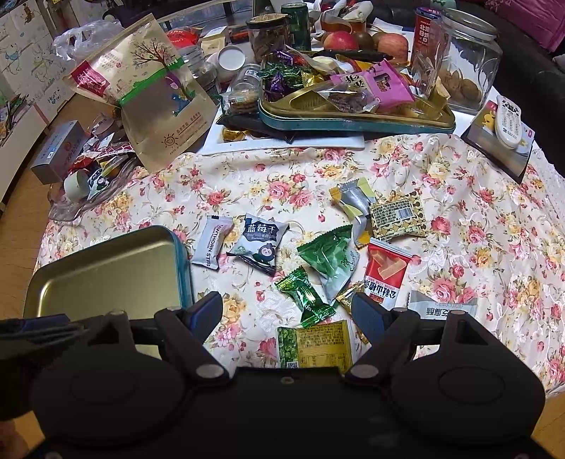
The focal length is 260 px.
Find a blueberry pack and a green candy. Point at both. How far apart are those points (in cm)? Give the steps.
Blueberry pack: at (257, 244), depth ≈ 26.2 cm
Green candy: at (305, 296), depth ≈ 23.7 cm
Gap across the image ≈ 6.6 cm
Depth gap = 26.2 - 23.7 = 2.5 cm
Straight-line distance = √(gap across the image² + depth gap²) = √(6.6² + 2.5²) = 7.1 cm
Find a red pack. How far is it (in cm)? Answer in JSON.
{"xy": [385, 271], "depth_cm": 24.2}
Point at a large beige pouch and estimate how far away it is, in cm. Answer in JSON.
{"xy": [155, 94], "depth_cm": 30.4}
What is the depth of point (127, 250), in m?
0.29
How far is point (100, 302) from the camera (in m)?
0.26
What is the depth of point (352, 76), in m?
0.31
